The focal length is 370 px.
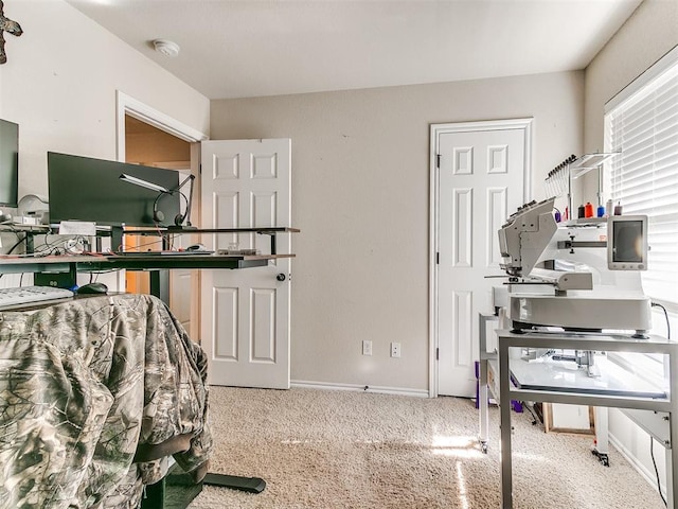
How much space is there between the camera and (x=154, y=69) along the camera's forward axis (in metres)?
2.61

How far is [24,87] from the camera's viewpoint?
5.80 ft

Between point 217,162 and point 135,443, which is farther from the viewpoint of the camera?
point 217,162

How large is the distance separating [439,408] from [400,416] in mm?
319

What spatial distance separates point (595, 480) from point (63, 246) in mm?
2947

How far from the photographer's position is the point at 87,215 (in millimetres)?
1859

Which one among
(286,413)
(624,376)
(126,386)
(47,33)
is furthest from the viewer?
(286,413)

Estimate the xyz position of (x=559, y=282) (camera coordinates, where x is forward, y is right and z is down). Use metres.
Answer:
(1.39, 0.84, 0.11)

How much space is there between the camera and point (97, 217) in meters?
1.91

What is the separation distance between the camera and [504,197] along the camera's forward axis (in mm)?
2783

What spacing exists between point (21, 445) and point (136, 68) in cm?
251

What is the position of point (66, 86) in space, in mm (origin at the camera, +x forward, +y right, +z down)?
(1973, -1469, -904)

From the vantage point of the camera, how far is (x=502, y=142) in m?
2.78

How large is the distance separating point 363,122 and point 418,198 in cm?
77

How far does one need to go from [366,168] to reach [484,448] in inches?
83.2

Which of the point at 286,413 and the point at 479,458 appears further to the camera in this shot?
the point at 286,413

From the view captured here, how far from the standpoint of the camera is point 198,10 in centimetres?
201

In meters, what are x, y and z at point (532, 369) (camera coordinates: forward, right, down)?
(1.56, 0.82, 0.49)

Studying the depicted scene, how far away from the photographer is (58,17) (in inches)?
75.7

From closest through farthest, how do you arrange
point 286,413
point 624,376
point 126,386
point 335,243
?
point 126,386 < point 624,376 < point 286,413 < point 335,243

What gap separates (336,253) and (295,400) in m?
1.19

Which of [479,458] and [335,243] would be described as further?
[335,243]

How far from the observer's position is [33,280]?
5.93ft
